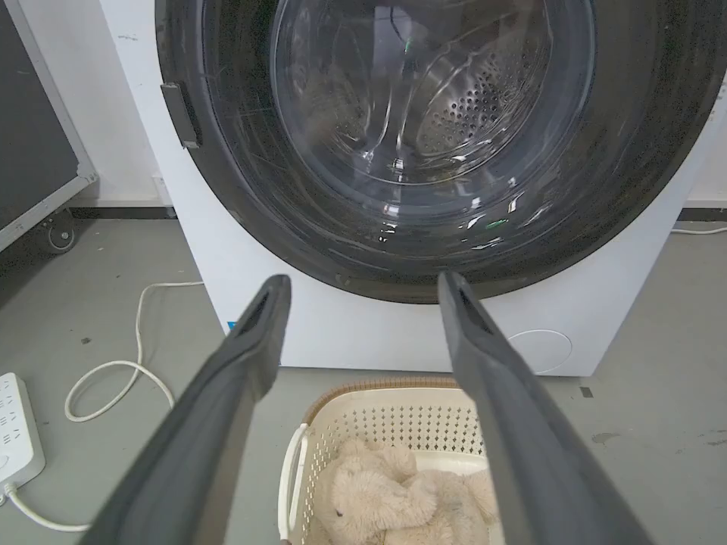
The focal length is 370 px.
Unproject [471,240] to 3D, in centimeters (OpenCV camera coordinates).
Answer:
(12.2, -3.6, 41.9)

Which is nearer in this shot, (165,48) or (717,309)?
(165,48)

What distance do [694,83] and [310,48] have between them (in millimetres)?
347

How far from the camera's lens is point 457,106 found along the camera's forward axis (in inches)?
16.02

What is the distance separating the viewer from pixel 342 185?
454 millimetres

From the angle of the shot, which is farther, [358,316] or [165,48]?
[358,316]

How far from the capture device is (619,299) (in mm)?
491

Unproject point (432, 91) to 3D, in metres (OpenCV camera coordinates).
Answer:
(0.075, -0.200, 0.402)

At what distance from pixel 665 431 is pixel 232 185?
722 mm

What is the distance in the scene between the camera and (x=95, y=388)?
2.265 feet

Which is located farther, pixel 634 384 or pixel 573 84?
pixel 634 384

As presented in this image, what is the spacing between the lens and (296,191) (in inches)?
16.60

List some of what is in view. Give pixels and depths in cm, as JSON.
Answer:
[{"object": "washing machine door", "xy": [446, 136], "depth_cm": 42.9}]

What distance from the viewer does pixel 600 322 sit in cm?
52.0

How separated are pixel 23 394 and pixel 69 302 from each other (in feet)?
0.919

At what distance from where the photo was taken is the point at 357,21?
0.358m

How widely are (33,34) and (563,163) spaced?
121.3 cm

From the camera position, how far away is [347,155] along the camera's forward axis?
44.4 centimetres
